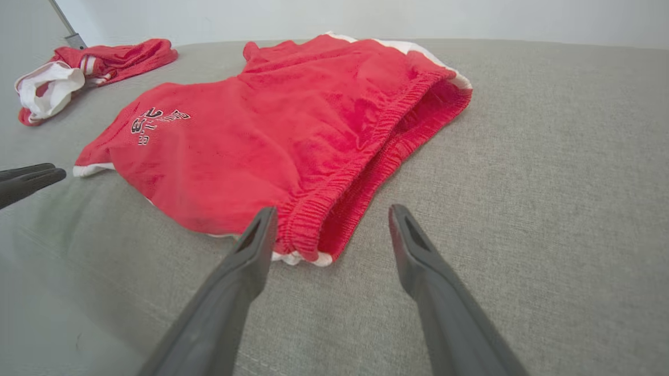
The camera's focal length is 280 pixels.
[request] How far is the waistband at [372, 135] to point [207, 45]?
A. 104.1 cm
B. 49.5 cm
C. 23.5 cm
D. 219.0 cm
[reply] B.
[request] The waistband at [372, 135] — depth?
A. 20.8 cm
B. 10.7 cm
[reply] A.
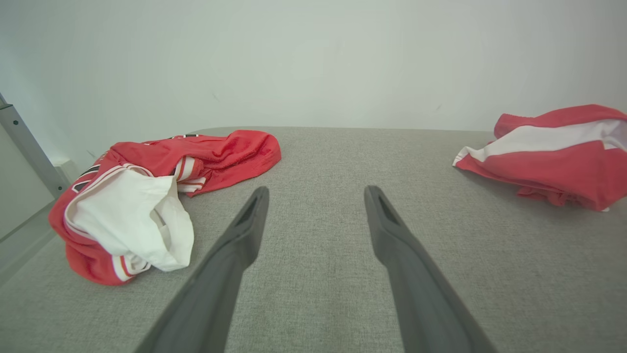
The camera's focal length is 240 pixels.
[request] How far is point [504, 259] to the garment at [553, 152]?
A. 13.3 cm
B. 6.2 cm
C. 28.2 cm
D. 60.1 cm
[reply] A.
[request] Point [490, 18] — depth?
A. 24.7 cm
B. 17.3 cm
C. 35.2 cm
D. 50.3 cm
[reply] D.
